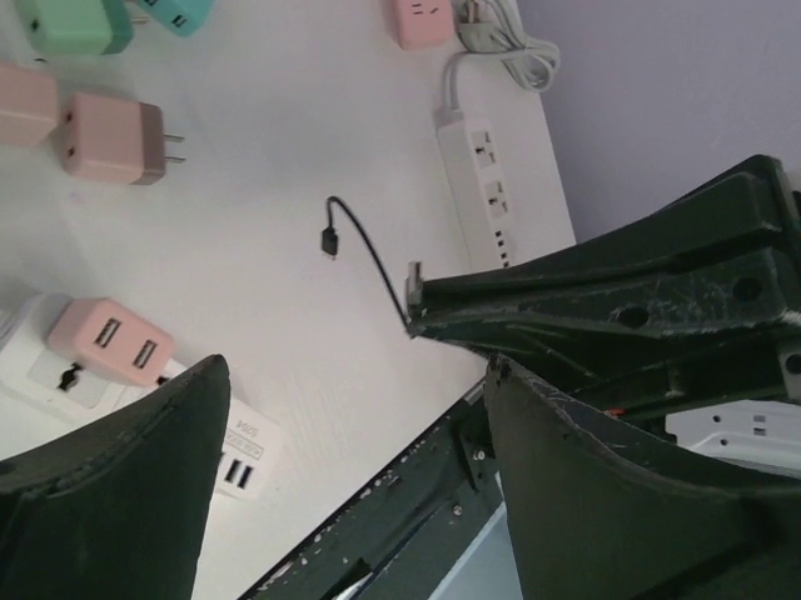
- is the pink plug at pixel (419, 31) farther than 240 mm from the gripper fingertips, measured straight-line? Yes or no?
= yes
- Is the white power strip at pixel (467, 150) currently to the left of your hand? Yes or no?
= no
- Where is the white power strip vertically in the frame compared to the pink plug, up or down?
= down
